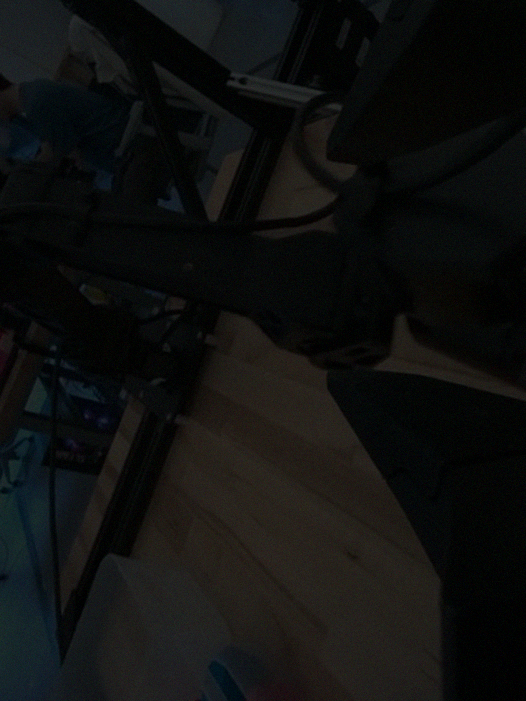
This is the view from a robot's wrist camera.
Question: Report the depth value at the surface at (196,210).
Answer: 58.5 centimetres

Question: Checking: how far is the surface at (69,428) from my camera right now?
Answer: 178.1 centimetres

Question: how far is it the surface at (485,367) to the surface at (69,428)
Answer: 176.5 centimetres

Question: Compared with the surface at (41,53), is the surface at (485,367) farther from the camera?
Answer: nope

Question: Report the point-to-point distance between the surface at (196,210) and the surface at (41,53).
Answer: 394.8 centimetres

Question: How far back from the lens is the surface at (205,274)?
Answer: 25.5 centimetres

